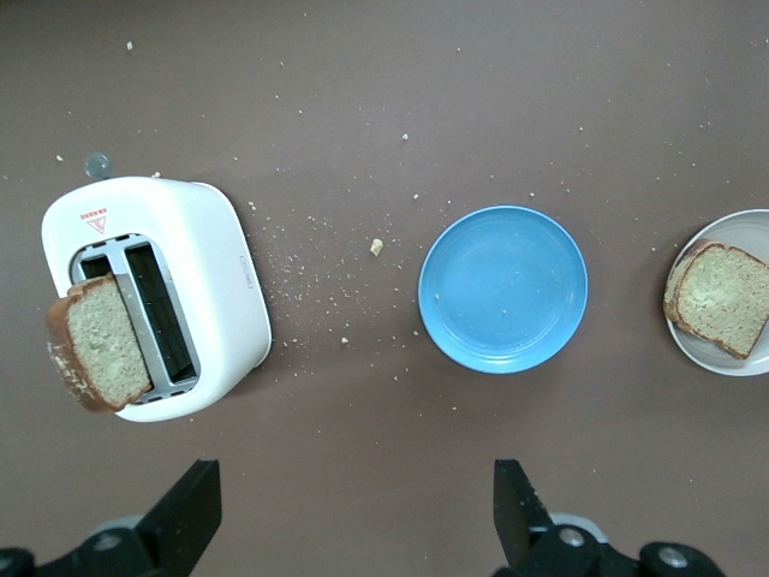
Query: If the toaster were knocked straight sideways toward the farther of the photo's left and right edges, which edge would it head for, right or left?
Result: Right.
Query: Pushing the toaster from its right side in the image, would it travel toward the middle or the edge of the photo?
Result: The edge.
